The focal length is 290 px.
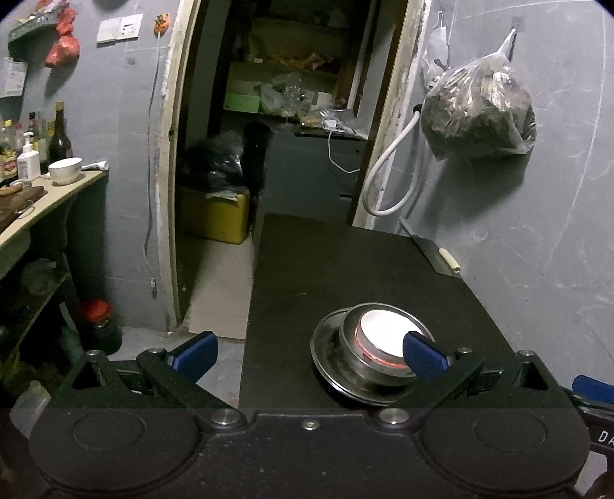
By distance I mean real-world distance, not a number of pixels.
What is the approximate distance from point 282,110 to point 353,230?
58.20 inches

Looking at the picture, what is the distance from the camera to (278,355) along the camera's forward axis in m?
0.35

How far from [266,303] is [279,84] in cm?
190.0

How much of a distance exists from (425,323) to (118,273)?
115.6 centimetres

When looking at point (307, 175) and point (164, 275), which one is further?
point (307, 175)

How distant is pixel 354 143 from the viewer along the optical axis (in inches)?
48.43

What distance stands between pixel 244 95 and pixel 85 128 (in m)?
1.25

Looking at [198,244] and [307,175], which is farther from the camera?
[198,244]

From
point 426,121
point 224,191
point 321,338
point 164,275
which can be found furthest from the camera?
point 224,191

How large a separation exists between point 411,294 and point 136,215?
942mm

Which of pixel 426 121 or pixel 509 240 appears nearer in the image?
pixel 509 240

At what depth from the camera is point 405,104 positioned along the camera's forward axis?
2.610 ft

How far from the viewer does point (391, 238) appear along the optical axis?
2.439 feet

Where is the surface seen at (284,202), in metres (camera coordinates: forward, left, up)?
(1.338, 0.126, 0.302)

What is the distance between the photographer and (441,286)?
1.919 feet

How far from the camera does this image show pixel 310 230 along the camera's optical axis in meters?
0.67

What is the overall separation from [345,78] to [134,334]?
2.06 meters

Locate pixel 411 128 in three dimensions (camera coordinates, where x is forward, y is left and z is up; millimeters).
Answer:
(767, -307, 421)

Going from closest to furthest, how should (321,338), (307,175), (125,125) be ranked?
(321,338), (125,125), (307,175)

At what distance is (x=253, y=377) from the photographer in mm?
316

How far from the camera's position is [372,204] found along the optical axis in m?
1.00

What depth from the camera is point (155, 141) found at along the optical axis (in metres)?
0.78

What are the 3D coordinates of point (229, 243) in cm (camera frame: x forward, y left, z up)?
(193.7, 56.2, 15.1)
